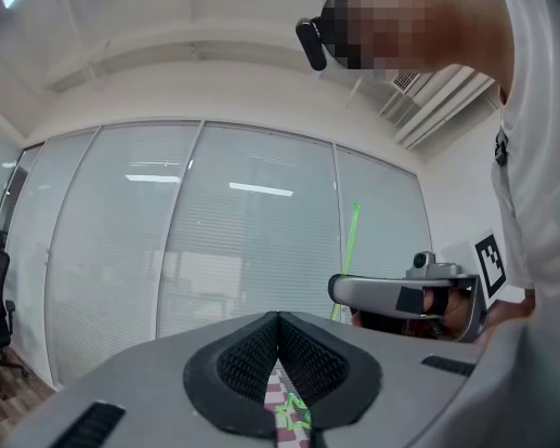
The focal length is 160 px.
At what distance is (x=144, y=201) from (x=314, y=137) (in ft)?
4.517

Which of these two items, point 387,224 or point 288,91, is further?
point 288,91

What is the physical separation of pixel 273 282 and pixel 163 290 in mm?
625

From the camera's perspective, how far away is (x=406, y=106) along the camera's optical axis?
1.599m

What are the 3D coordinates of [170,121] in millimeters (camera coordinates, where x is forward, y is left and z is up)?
(1083, 902, 865)

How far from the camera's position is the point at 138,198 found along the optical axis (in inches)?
33.93

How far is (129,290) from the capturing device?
2.273 ft

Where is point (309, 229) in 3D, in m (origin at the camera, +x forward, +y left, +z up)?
(1.019, -0.184, -0.037)

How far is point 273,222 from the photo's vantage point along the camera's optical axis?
0.990m

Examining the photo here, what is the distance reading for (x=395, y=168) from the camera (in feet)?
4.831

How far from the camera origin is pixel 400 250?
1150mm

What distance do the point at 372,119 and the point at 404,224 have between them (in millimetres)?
1360

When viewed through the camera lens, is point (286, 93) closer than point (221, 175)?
No

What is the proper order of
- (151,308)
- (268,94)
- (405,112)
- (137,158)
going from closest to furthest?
(151,308), (137,158), (268,94), (405,112)

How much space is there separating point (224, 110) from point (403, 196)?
1.808 m

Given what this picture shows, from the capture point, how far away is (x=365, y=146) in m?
1.457

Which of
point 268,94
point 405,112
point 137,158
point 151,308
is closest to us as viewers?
point 151,308

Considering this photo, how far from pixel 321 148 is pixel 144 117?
156.6 centimetres

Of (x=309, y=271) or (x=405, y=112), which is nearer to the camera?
(x=309, y=271)

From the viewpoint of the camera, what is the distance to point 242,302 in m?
0.810

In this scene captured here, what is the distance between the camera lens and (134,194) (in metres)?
0.864

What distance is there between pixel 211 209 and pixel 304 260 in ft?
2.100

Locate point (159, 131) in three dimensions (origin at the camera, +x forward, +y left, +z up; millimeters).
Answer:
(1045, 966, 763)
